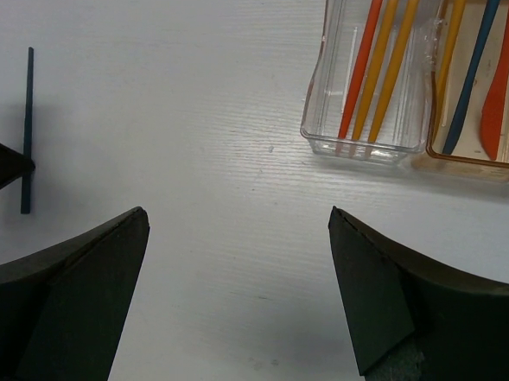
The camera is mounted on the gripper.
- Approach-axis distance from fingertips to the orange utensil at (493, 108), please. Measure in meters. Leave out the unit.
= 0.119
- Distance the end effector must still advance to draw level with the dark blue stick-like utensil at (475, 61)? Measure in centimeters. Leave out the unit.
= 13.8
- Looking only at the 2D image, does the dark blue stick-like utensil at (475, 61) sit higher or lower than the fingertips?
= Higher
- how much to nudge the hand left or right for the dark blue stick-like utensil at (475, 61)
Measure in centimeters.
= 16.7 right
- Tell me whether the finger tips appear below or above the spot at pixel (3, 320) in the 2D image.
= Above
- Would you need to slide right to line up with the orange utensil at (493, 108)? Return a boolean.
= True
